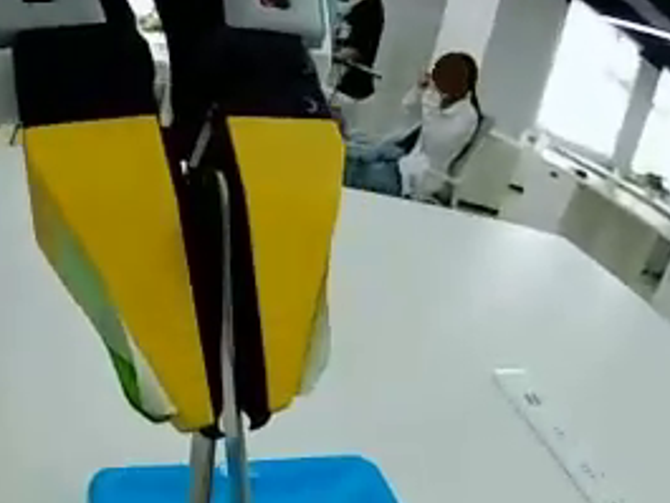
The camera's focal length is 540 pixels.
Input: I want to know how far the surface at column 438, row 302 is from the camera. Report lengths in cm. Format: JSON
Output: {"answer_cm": 54.3}
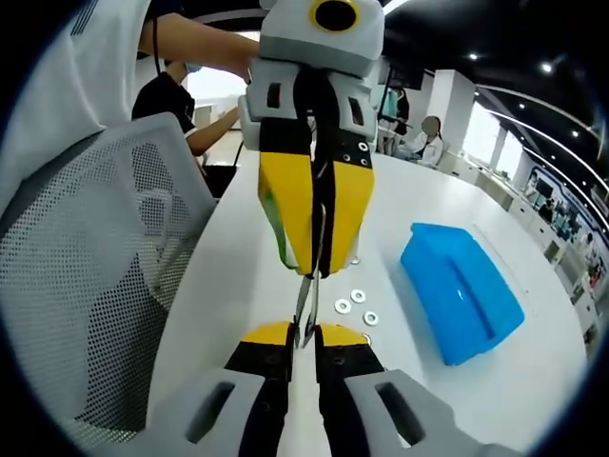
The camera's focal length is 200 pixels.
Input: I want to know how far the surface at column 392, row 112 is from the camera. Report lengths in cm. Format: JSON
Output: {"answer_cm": 151.1}
